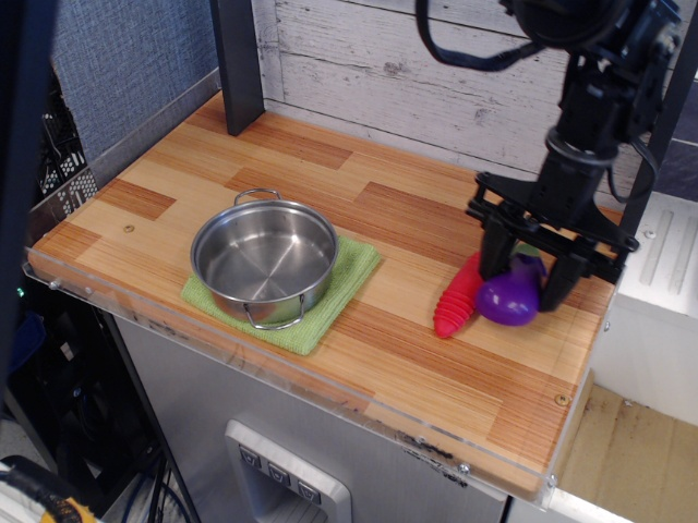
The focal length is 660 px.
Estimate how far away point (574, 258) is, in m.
0.392
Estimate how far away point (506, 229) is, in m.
0.409
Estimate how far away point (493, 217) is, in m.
0.411
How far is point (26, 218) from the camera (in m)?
0.137
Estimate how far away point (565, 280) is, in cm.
40.2
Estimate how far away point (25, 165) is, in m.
0.131
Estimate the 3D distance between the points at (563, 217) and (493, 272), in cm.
6.8
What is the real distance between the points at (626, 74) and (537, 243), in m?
0.109
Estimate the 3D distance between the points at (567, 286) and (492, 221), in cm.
6.0
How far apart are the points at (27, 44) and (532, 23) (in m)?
0.212
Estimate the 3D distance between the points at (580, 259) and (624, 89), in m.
0.099
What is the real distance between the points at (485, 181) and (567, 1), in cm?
17.8
